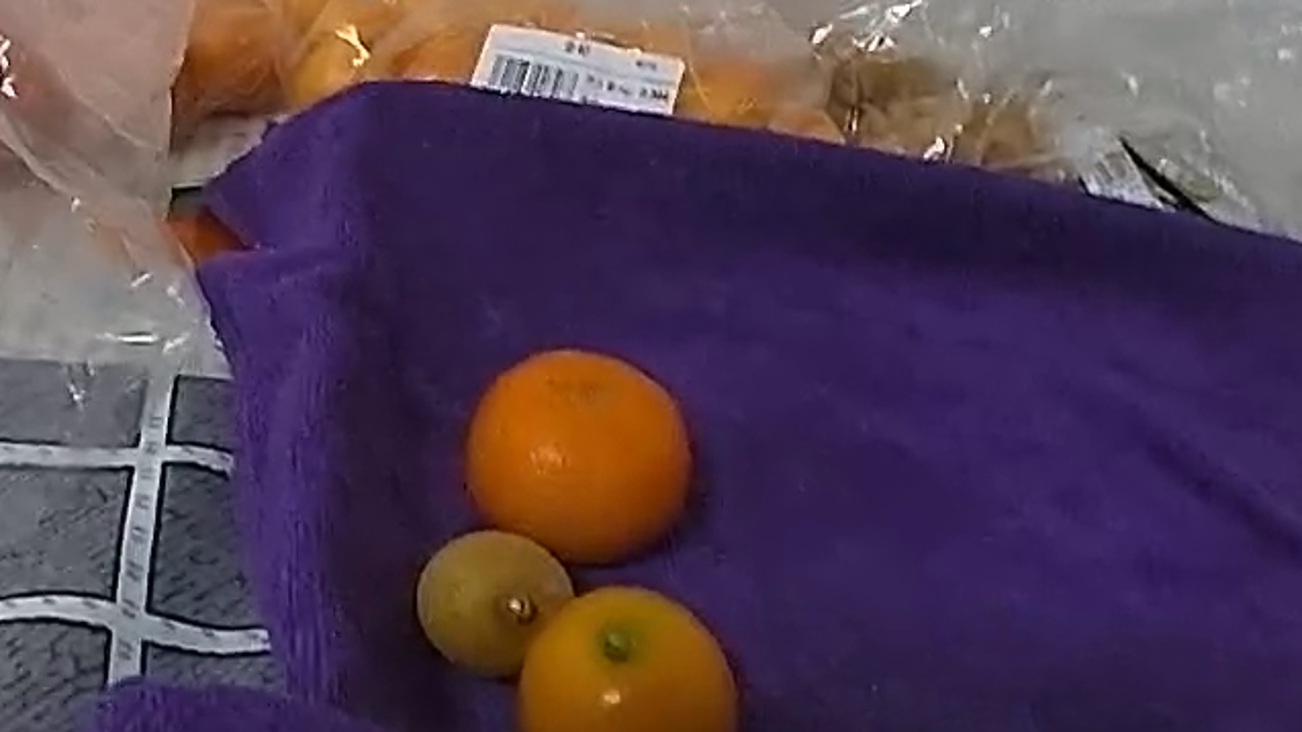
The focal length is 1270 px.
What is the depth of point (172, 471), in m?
0.204
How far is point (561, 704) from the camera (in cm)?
17.0
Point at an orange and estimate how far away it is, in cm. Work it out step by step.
Pixel: (577, 456)
Edges: (479, 407), (683, 503)
Span in pixels = sqrt((683 - 479)^2 + (503 - 407)^2) = 225 px
True span: about 3.9 cm
Distance = focal length * true span / span in pixels = 1270 * 3.9 / 225 = 22.0 cm
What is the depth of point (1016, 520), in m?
0.278
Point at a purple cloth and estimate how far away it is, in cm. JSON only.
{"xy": [1033, 456], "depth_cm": 30.0}
